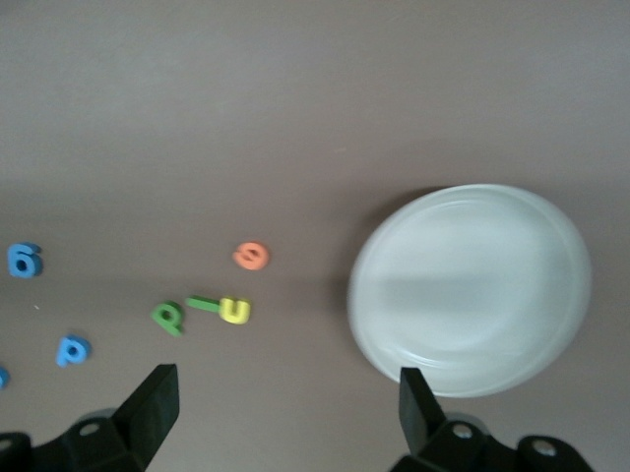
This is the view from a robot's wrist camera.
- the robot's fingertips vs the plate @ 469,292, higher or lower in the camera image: Lower.
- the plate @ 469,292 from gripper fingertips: 0.24 meters.
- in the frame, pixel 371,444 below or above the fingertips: Below.
